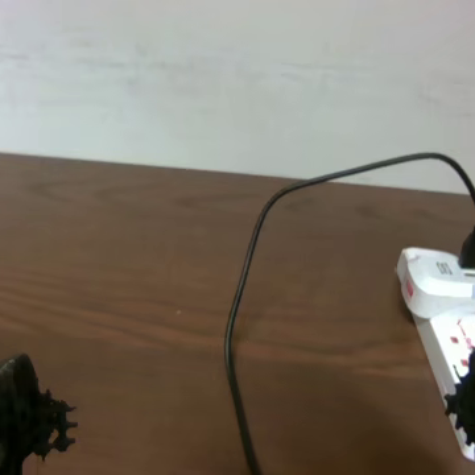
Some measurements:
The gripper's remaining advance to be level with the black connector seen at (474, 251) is two hundred twenty-six millimetres.
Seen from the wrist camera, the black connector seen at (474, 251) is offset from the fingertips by one hundred seventy-six millimetres to the right.
